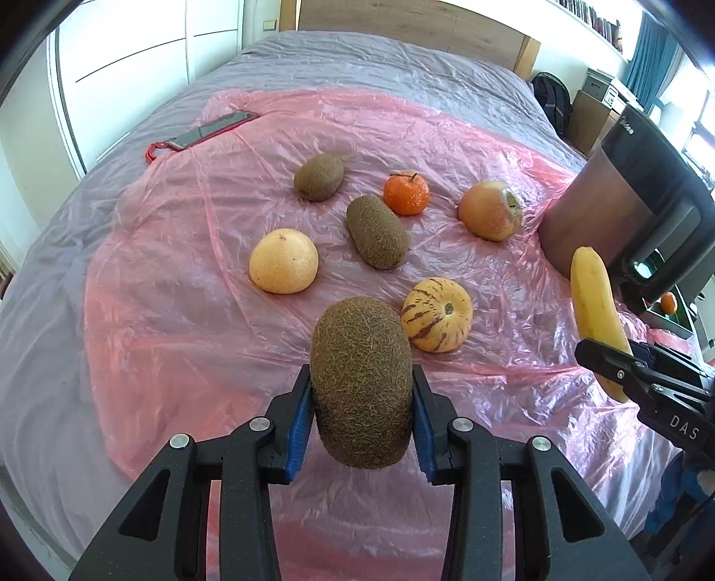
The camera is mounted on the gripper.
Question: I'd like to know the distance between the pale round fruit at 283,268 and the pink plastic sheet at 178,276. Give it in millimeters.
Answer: 93 millimeters

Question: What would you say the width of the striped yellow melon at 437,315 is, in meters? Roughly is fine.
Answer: 0.05 meters

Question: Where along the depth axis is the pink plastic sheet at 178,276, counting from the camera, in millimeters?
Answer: 186 millimeters

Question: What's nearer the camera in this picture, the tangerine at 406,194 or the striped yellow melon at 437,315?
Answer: the striped yellow melon

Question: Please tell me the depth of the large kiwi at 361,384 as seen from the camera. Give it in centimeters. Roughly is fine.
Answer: 9 centimeters

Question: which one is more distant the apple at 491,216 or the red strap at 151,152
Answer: the red strap

